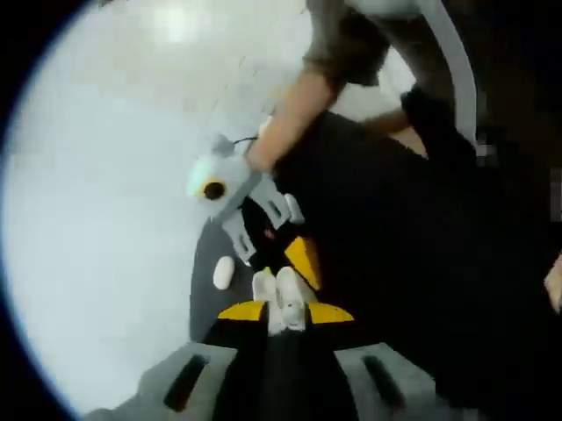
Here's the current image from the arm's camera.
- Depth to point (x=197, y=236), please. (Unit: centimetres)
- approximately 78.7 centimetres
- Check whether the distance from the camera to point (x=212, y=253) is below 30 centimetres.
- no
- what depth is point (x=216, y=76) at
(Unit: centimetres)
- approximately 42.7 centimetres
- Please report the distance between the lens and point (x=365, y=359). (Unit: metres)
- approximately 0.050 metres
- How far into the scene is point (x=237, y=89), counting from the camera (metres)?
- approximately 0.477 metres
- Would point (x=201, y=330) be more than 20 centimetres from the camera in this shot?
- yes
